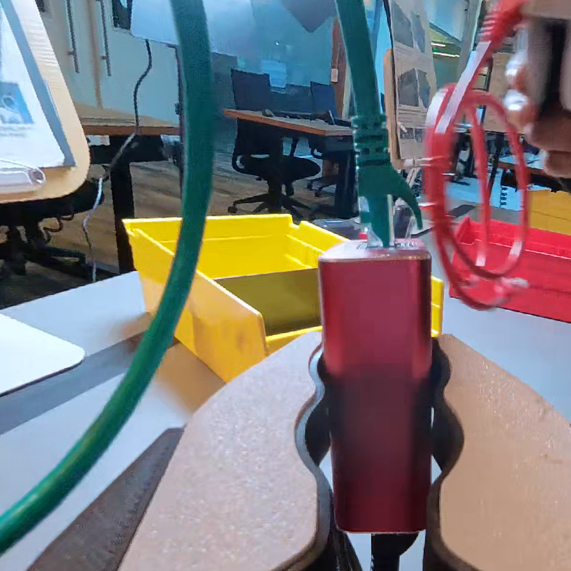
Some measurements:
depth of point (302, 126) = 337.1 centimetres
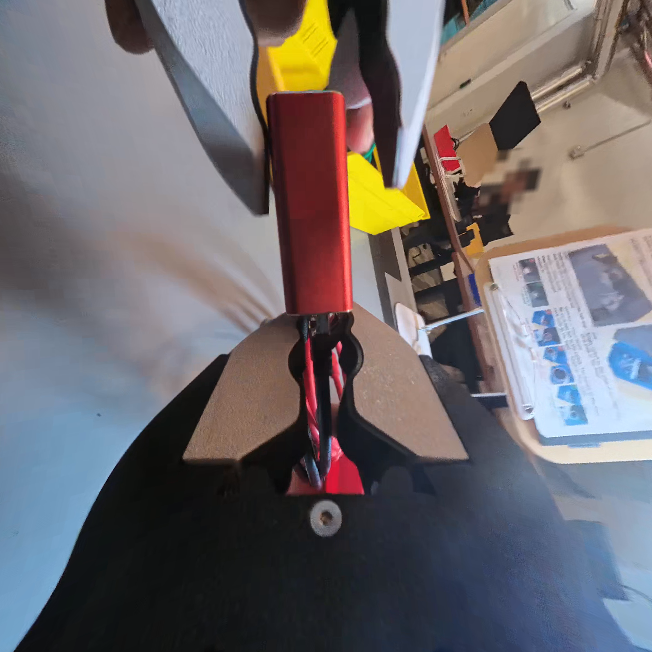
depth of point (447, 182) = 204.8 centimetres
